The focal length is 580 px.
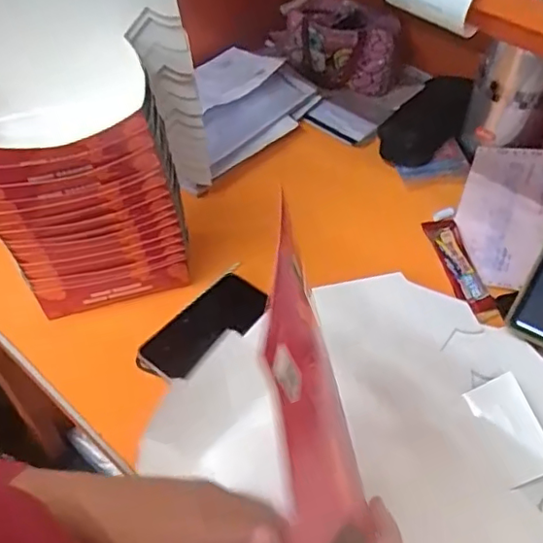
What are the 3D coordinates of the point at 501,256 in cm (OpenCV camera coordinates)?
(31.3, -2.0, 78.4)

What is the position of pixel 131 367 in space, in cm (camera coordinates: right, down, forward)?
(-27.8, 19.2, 116.4)

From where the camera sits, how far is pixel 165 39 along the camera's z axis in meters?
0.598

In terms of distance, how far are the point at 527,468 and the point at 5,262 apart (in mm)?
833

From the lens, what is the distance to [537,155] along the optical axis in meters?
0.828

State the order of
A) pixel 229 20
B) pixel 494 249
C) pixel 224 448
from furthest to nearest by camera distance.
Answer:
1. pixel 229 20
2. pixel 494 249
3. pixel 224 448

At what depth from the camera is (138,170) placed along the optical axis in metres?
0.569

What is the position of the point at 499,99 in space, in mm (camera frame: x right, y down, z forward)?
(327, -246, 834)

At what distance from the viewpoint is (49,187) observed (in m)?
0.546

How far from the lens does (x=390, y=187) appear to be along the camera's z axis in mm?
874

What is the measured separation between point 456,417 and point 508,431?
0.173ft

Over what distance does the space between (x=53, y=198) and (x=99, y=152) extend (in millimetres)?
73

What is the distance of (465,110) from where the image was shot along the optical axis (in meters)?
0.894

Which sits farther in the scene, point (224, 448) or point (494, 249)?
point (494, 249)

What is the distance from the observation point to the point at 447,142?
2.945 ft

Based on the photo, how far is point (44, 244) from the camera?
61.2 cm

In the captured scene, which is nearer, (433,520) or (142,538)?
(142,538)

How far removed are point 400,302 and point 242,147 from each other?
1.178ft

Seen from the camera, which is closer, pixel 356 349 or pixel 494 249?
pixel 356 349

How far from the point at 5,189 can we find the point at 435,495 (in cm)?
49.6

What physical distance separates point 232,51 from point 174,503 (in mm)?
853

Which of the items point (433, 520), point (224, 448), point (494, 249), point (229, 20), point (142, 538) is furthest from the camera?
point (229, 20)

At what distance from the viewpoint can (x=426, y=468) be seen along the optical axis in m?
0.577
